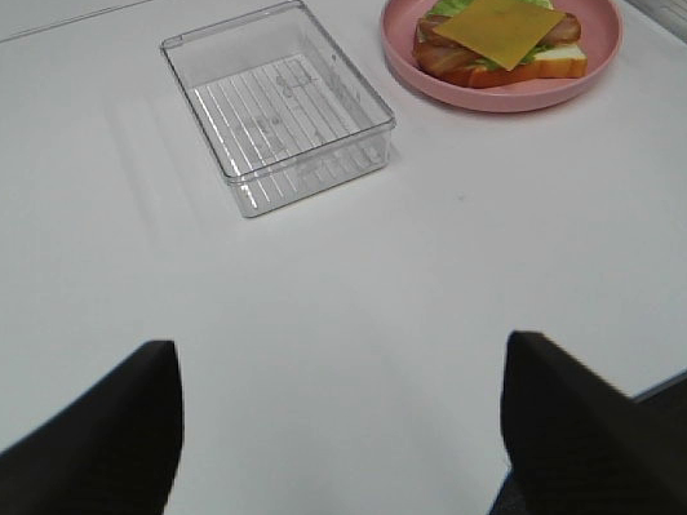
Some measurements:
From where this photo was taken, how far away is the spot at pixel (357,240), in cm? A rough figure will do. ~46 cm.
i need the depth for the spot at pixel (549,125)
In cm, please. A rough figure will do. ~52 cm.
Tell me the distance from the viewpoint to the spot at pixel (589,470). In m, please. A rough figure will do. ~0.09 m.
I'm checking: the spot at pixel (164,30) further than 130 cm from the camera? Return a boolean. False
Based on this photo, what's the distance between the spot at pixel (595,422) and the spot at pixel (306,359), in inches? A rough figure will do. ~13 in.
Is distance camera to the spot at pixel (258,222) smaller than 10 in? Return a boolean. False
